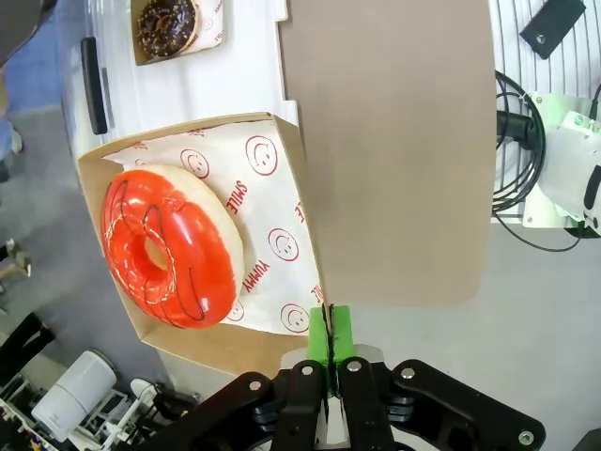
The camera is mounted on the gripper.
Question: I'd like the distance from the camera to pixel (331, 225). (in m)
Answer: ~0.466 m

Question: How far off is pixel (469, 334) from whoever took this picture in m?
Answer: ~1.404 m

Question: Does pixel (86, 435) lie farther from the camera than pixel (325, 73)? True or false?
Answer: true

